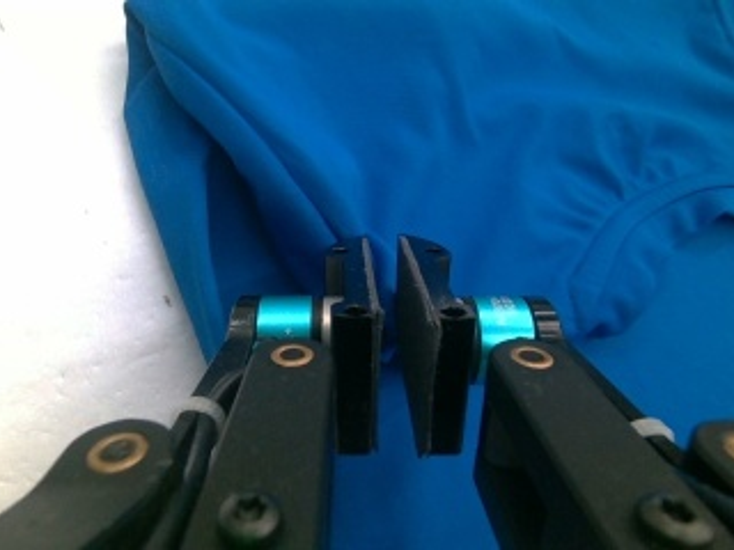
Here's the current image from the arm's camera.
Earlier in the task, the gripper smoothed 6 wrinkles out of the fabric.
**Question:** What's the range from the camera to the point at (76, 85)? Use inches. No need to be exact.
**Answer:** 5 inches

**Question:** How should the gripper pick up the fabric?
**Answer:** Pinch a fold gently, without snagging it

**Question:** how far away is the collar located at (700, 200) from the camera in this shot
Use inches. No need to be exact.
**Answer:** 8 inches

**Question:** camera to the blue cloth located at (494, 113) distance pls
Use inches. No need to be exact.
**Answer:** 7 inches

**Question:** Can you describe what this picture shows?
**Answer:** A black two-jaw gripper with teal parts is held over a wrinkled blue garment lying on a white surface.

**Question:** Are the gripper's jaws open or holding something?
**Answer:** Slightly open, holding nothing

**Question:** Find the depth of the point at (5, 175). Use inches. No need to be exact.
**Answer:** 4 inches

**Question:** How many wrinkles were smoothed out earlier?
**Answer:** 6 wrinkles

